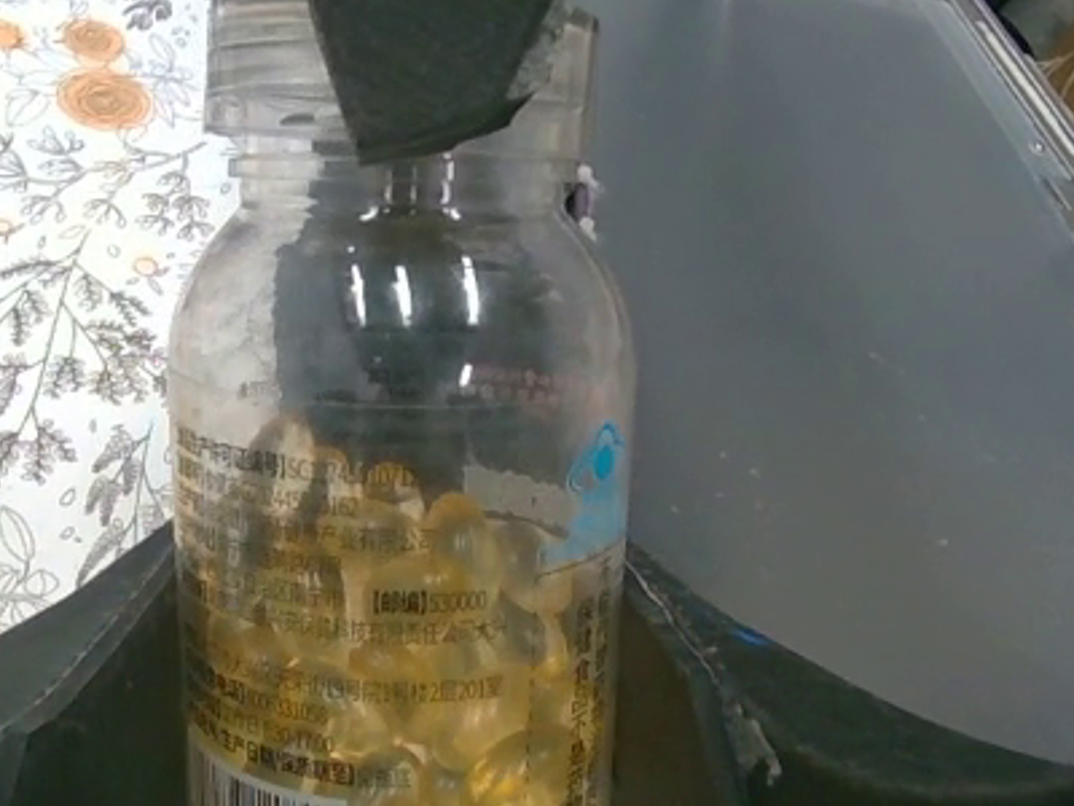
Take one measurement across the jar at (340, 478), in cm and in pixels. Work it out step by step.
Real size ~ 4.8 cm
Edges: (175, 478), (626, 478)
Apparent size = 626 - 175 = 451 px
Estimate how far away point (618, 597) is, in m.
0.116
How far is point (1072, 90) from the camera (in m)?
1.936
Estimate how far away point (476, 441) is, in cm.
10.1
